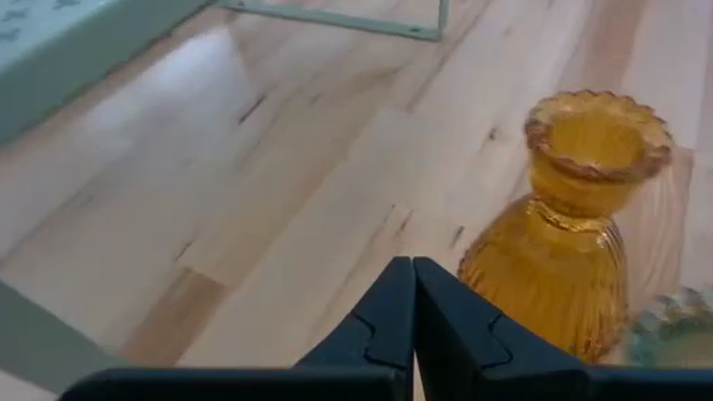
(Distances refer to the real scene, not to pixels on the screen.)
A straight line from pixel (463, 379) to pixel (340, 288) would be 15.1 centimetres long.
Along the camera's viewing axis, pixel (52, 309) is 22.6 centimetres out.
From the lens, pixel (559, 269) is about 16.2 centimetres away.
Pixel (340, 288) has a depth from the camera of 21.2 centimetres.
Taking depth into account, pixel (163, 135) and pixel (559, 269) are 26.5 centimetres apart.
